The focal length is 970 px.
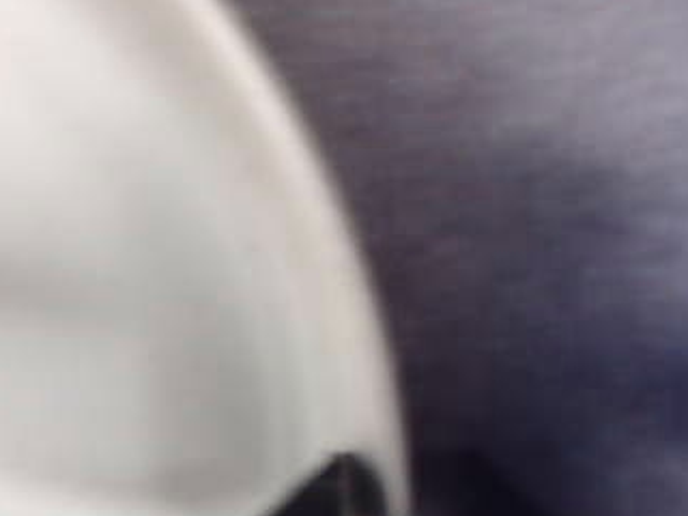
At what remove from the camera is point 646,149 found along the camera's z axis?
0.118 m

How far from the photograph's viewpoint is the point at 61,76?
137mm

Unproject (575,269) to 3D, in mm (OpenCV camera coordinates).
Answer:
(30, 2, 126)

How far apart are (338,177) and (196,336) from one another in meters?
0.030

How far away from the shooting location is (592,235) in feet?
0.405

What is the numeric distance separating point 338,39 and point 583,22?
0.032m

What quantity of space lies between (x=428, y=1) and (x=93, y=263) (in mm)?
59

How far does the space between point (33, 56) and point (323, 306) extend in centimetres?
5.3

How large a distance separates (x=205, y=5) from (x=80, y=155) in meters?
0.028

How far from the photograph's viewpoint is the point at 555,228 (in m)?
0.125

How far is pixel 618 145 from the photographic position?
119 mm

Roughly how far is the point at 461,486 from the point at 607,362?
26mm

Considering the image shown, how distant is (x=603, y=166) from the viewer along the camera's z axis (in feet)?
0.395

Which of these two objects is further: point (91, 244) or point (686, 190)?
point (91, 244)

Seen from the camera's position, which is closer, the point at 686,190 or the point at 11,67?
the point at 686,190

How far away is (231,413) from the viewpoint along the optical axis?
5.46 inches

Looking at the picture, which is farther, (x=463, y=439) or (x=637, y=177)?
(x=463, y=439)

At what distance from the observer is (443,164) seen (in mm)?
128

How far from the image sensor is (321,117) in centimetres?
13.2

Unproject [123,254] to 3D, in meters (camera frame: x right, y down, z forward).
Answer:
(-0.031, 0.000, 0.139)

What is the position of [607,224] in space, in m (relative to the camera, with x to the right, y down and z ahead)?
(0.033, -0.004, 0.122)
